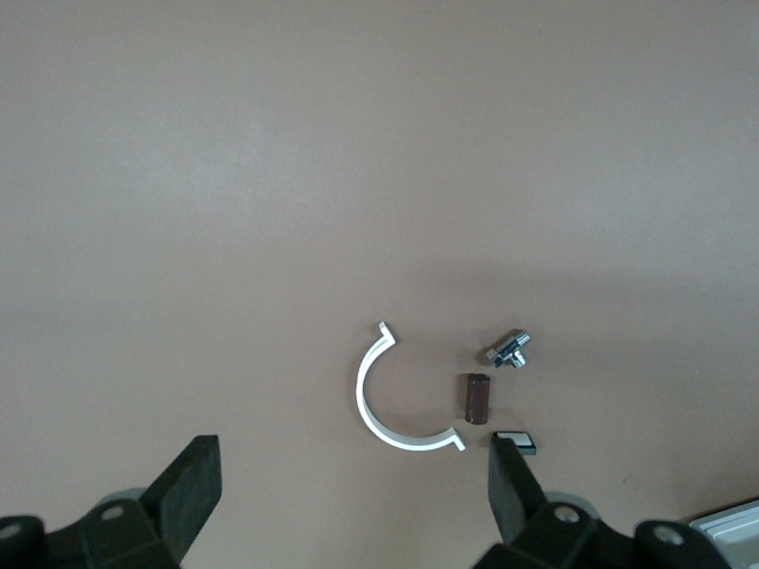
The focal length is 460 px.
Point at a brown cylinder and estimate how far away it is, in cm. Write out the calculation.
Position in the image: (478, 382)
Edge pixels: (475, 424), (479, 374)
Apparent span = √((479 - 475)² + (424 - 374)²) = 50 px
Physical span ≈ 6.5 cm
Depth = focal length · physical span / apparent span = 460 · 6.5 / 50 = 59.8 cm
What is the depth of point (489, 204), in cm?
57.8
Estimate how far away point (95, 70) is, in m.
0.541
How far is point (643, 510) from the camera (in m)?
0.649
